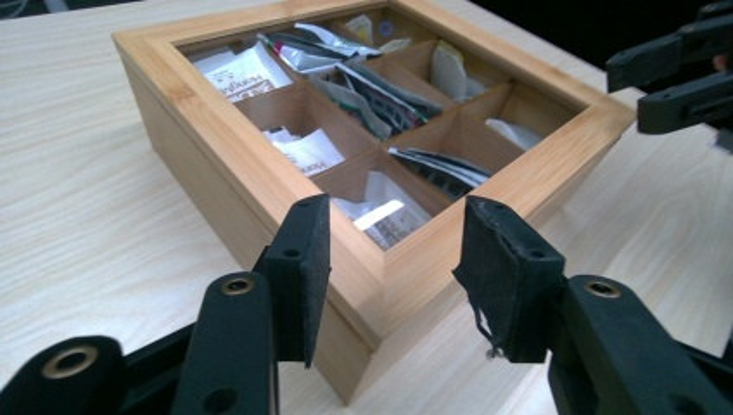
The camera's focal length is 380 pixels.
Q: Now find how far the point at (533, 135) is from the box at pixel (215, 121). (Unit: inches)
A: about 8.4 inches
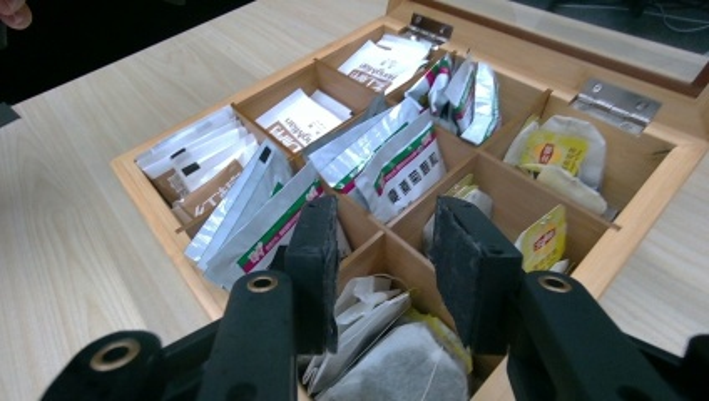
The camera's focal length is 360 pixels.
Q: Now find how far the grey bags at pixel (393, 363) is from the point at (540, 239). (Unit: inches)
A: about 3.2 inches
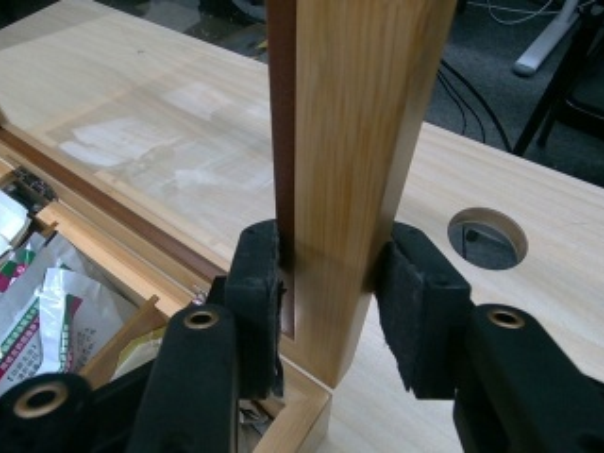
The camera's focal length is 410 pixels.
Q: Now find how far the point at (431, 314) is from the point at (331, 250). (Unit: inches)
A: about 1.0 inches
